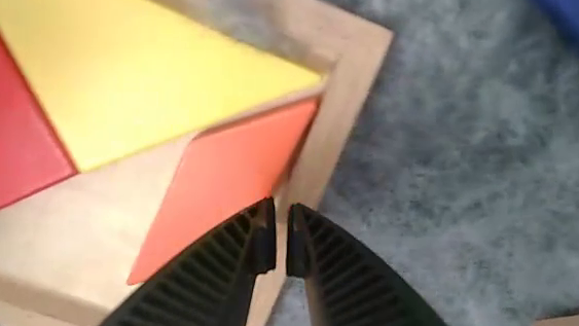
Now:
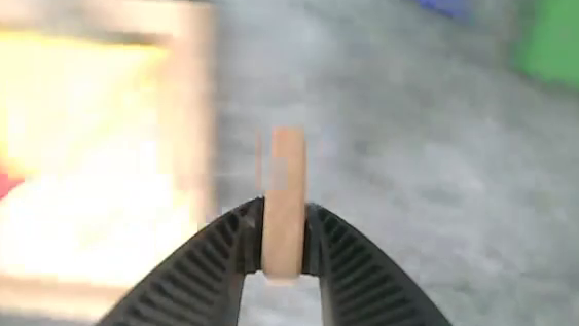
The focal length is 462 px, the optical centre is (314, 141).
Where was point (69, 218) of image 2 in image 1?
[121, 228]
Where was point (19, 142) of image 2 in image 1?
[100, 130]
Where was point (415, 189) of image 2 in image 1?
[531, 294]
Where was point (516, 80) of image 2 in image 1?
out of view
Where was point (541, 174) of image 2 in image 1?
out of view
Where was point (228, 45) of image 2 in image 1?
[389, 85]
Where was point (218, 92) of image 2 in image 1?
[356, 132]
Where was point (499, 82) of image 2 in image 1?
out of view
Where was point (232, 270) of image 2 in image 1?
on the gripper
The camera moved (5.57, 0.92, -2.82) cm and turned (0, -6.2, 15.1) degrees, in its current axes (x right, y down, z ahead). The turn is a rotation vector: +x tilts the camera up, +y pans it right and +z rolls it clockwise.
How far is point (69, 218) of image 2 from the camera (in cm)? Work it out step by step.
Match in image 1: (121, 228)
Lens distortion: small
Corrected for the turn = (121, 228) rotated by (0, 6.2, -15.1) degrees = (205, 264)
Parallax in x = 205 - 69 = 136 px
Pixels from centre = 205 - 314 = -109 px
Depth = (focal length * move right - pixels from centre * move ahead) / parallax = (462 * 5.57 - (-109) * (-2.82)) / 136 = (2573.34 - 307.38) / 136 = 2265.96 / 136 = 16.7 cm
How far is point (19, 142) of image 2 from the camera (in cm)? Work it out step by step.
Match in image 1: (100, 130)
Lens distortion: small
Corrected for the turn = (100, 130) rotated by (0, 6.2, -15.1) degrees = (162, 178)
Parallax in x = 162 - 19 = 143 px
Pixels from centre = 162 - 314 = -152 px
Depth = (focal length * move right - pixels from centre * move ahead) / parallax = (462 * 5.57 - (-152) * (-2.82)) / 143 = (2573.34 - 428.64) / 143 = 2144.7 / 143 = 15.0 cm
